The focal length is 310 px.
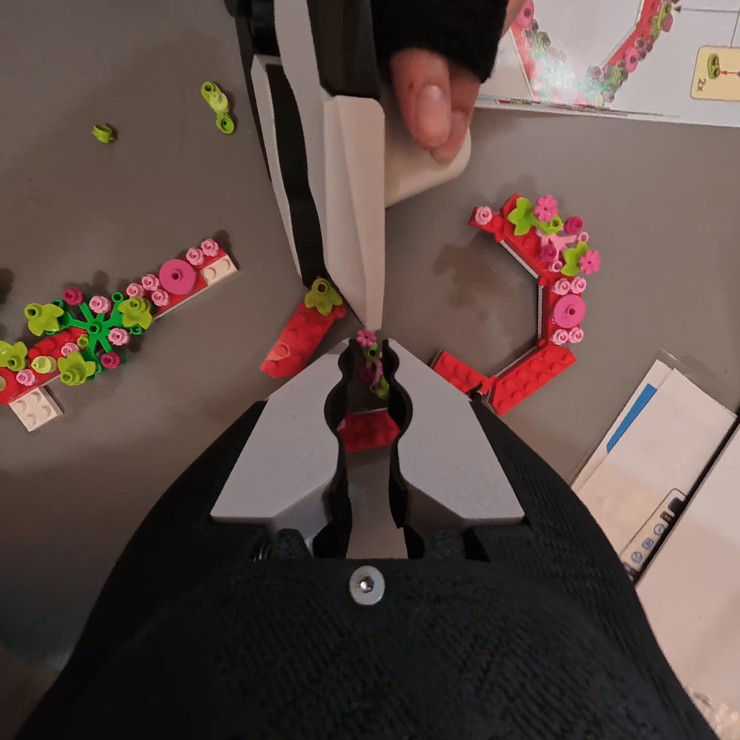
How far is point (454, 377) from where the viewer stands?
159mm

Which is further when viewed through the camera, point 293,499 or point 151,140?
point 151,140

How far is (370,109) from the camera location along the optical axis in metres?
0.078

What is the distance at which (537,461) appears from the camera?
0.076 metres

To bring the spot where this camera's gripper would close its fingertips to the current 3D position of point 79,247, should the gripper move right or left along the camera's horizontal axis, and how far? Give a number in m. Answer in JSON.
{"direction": "left", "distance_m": 0.140}

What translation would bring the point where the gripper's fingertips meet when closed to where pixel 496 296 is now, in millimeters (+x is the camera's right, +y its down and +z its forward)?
(67, -25, 11)

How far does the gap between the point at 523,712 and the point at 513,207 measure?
16.5cm

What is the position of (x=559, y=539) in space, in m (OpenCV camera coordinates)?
(0.037, 0.033, 0.060)

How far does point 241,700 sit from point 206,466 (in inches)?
1.83

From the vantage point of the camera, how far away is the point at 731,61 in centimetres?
15.6

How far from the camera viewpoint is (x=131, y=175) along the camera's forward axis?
0.488 ft

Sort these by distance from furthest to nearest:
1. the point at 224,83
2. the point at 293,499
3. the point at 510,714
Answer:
the point at 224,83
the point at 293,499
the point at 510,714

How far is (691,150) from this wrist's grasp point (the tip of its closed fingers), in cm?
19.6

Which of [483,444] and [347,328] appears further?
[347,328]

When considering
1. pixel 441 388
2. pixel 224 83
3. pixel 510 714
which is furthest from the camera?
pixel 224 83

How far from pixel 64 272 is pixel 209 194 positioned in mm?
80

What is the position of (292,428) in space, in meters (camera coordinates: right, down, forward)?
(-0.022, 0.016, 0.086)

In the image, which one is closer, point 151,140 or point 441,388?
point 441,388

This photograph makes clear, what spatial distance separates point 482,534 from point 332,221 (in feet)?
0.293

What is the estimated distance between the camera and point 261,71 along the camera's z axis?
0.371 feet

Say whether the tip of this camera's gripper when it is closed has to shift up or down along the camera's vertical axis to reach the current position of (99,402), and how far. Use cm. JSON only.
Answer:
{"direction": "down", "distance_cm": 3.0}

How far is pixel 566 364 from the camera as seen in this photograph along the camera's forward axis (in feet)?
0.521

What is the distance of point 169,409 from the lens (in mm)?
160

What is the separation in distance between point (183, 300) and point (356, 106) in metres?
0.120

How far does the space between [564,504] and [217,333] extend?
0.516ft

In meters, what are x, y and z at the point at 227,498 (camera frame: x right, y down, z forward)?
(-0.031, 0.028, 0.068)

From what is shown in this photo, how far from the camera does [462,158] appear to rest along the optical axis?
4.19 inches
